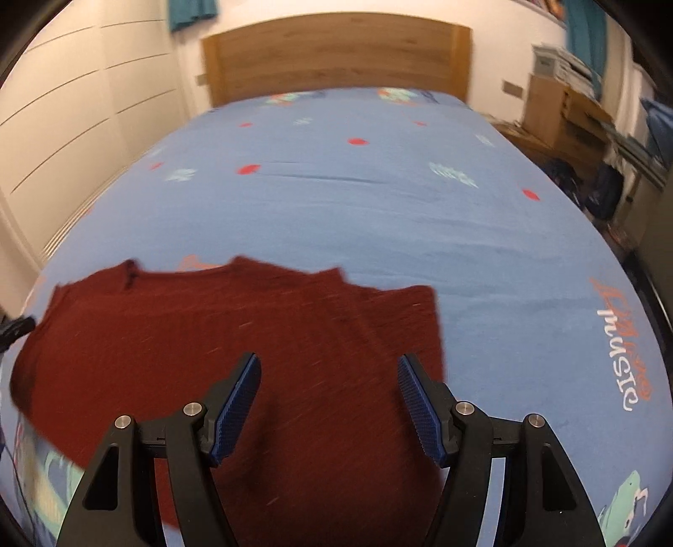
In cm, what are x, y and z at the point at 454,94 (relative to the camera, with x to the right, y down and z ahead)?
(67.8, -106.6, 101.5)

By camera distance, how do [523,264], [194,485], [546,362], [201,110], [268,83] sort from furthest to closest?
[201,110] > [268,83] > [523,264] > [546,362] > [194,485]

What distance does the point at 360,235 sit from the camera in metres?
0.303

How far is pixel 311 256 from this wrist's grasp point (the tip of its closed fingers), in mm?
171

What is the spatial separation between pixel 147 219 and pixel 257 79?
133.7 centimetres

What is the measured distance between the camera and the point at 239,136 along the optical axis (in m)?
0.612

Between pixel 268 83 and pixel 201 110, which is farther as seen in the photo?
pixel 201 110

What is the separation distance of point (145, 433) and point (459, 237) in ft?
1.134

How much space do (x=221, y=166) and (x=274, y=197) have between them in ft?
0.707

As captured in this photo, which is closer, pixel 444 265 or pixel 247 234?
pixel 444 265

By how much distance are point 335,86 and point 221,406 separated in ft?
5.119

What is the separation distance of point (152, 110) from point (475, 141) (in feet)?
5.383

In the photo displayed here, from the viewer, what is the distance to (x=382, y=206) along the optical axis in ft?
1.123

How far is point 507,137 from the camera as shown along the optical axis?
2.954ft

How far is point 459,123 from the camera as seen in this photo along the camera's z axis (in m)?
0.678

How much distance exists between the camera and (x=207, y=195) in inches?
15.48

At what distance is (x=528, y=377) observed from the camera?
0.579 ft

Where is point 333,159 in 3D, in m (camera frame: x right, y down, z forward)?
(0.004, -0.244, 0.450)

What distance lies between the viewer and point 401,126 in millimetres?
605

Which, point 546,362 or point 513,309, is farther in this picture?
point 513,309

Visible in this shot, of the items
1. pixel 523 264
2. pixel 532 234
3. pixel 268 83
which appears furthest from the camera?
pixel 268 83

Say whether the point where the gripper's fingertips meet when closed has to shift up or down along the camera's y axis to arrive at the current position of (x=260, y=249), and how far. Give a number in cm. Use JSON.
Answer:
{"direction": "up", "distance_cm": 8.2}

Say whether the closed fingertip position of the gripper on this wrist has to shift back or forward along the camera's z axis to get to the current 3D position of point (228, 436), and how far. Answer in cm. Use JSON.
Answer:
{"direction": "back", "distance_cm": 5.6}

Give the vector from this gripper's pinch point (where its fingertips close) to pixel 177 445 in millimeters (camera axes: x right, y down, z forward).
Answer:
(-45, 8, -74)

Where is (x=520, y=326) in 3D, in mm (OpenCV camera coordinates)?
(190, 38, 211)

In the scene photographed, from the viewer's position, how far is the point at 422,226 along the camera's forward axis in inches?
12.34

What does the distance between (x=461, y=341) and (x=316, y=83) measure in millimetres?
1513
